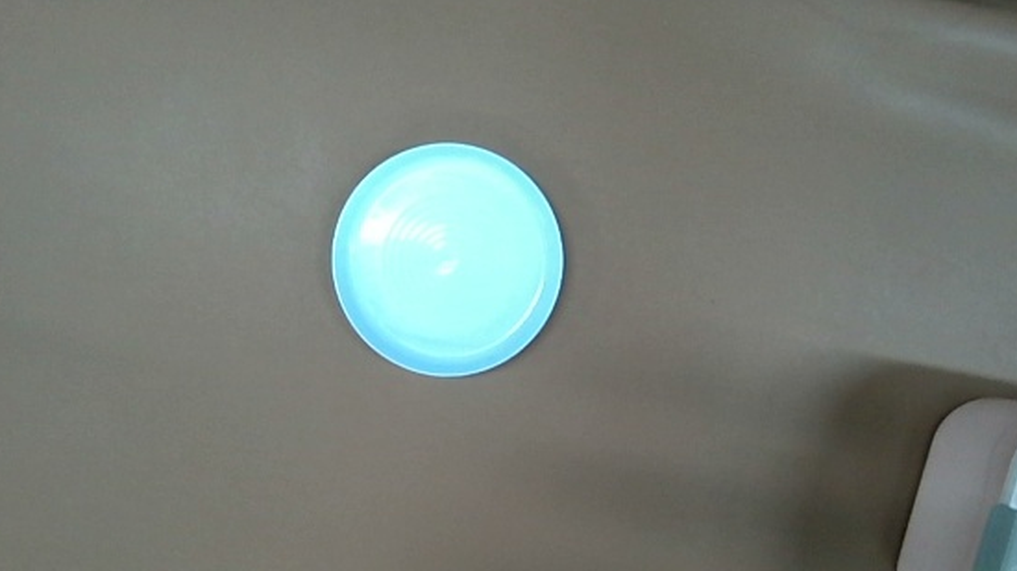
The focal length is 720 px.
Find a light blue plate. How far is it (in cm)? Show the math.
Location: (446, 239)
Opposite edges: (448, 145), (448, 376)
Size in pixels = 376 − 145 = 231 px
Physical size ≈ 18.6 cm
Depth = focal length × physical size / size in pixels = 720 × 18.6 / 231 = 58.0 cm
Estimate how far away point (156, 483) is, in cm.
61.5
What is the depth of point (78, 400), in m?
0.61
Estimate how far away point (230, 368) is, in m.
0.60
